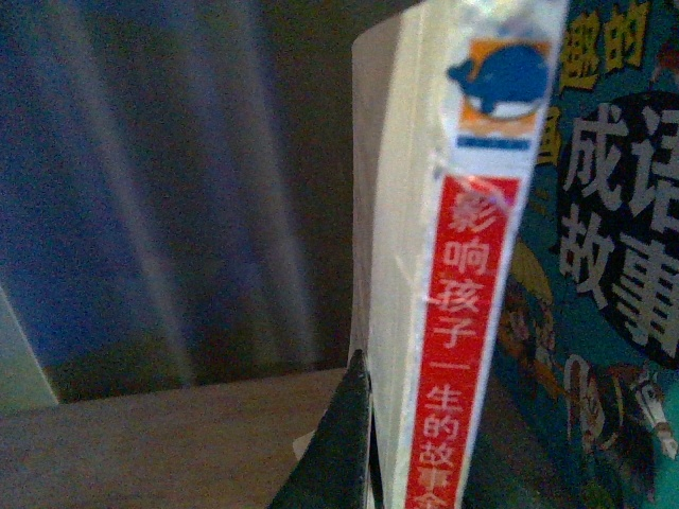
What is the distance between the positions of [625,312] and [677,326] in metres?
0.023

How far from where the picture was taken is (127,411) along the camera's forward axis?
32.3cm

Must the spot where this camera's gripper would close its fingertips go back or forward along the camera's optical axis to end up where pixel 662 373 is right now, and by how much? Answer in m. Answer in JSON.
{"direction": "forward", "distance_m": 0.042}

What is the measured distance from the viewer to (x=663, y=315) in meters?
0.139

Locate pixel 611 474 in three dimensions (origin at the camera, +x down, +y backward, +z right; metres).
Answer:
(0.092, -0.179, 0.117)

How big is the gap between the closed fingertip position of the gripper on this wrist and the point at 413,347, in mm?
44

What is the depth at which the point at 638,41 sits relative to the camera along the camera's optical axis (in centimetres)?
13.4

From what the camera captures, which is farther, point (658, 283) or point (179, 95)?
point (179, 95)

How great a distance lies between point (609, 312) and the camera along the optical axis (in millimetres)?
166

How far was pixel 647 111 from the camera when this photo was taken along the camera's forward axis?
13.4 cm

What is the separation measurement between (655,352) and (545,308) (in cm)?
7.2

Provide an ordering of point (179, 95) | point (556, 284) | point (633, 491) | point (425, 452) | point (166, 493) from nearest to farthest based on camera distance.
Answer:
point (425, 452)
point (633, 491)
point (556, 284)
point (166, 493)
point (179, 95)

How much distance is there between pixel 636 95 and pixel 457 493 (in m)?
0.141

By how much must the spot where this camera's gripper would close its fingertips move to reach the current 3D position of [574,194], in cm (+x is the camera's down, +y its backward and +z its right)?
(-4.9, -7.6, 9.0)

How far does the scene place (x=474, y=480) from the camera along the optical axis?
2.56 inches

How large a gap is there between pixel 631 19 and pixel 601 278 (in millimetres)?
92

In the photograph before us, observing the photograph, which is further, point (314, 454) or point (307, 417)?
point (307, 417)

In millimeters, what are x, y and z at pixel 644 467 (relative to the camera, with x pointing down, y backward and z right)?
(79, -159, 116)

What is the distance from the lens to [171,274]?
0.428m

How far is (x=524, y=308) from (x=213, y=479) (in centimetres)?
21.1

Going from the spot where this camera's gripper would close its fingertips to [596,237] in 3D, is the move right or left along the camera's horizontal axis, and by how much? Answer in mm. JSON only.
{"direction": "right", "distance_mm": 93}

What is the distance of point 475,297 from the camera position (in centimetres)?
5.5

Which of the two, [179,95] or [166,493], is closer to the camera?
[166,493]

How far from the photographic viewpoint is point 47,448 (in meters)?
0.303

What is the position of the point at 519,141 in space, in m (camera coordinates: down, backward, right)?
(-0.013, -0.046, 0.020)

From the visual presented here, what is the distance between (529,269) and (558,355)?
47 mm

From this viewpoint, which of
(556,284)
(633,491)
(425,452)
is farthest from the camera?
(556,284)
